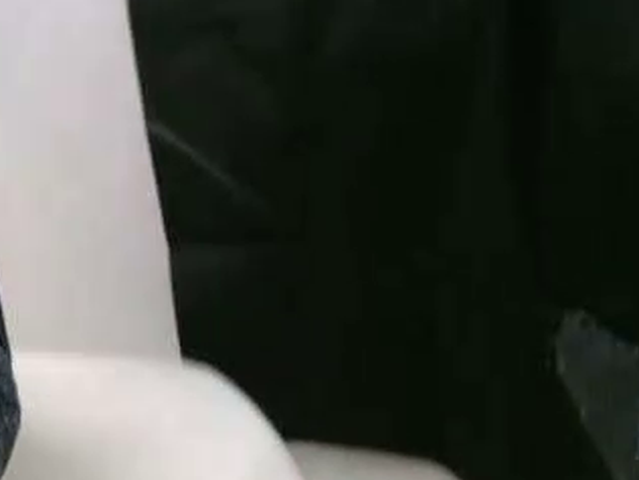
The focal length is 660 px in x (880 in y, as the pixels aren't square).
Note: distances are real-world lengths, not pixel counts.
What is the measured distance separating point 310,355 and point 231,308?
2.16 inches

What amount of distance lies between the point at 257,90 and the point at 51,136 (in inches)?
9.11

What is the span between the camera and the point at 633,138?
288mm

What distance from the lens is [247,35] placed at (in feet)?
1.164

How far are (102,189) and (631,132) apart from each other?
36.2cm

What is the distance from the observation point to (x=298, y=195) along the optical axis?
37.7 cm

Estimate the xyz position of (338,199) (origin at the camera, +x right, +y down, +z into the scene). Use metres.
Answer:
(0.009, -0.016, 0.370)

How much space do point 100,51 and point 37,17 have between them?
0.201ft

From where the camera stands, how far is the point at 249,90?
0.365m

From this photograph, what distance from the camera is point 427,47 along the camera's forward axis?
0.324m

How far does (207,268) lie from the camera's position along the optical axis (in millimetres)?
413

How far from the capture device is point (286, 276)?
1.307 ft

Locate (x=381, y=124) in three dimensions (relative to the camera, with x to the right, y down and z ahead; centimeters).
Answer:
(2.9, -4.3, 34.6)

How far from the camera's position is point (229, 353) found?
16.97 inches

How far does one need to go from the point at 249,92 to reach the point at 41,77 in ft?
0.720

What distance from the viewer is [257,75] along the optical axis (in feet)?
1.184

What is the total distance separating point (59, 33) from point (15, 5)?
1.78 inches

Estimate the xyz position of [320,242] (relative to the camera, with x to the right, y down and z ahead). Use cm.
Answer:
(-0.1, 0.1, 38.2)
